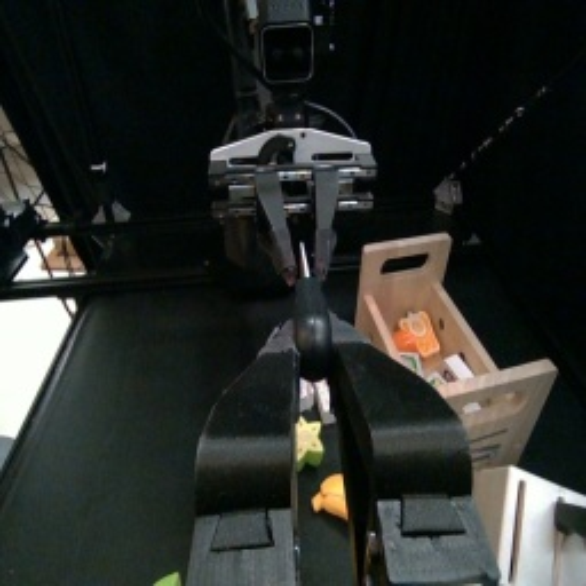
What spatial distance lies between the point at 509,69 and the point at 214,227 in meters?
0.598

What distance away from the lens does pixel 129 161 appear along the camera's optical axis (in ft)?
2.454

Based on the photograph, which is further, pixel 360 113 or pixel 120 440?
pixel 360 113

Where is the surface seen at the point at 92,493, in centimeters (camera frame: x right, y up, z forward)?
(-22.9, -17.2, 40.4)

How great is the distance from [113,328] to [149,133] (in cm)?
32.0

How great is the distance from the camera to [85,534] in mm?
376

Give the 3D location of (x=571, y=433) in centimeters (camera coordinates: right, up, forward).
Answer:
(34.6, -13.4, 44.6)

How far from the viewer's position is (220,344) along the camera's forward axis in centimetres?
55.5

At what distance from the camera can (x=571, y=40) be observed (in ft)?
1.651

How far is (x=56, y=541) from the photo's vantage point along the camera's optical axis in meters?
0.372

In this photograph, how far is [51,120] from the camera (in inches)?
26.21

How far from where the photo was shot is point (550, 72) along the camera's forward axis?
541mm

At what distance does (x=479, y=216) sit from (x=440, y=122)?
0.168 m

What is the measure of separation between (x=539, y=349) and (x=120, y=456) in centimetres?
59.7

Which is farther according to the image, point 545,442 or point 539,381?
point 545,442

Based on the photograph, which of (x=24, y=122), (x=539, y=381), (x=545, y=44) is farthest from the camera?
(x=24, y=122)

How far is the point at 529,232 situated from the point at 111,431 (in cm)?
67.6

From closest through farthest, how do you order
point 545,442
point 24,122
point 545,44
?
point 545,442
point 545,44
point 24,122

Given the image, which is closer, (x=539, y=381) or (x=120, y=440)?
(x=539, y=381)

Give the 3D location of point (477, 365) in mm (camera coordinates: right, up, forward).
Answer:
(223, -68, 436)

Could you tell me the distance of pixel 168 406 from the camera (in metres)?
0.480

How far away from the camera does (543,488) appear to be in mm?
262

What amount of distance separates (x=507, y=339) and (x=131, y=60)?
747 mm
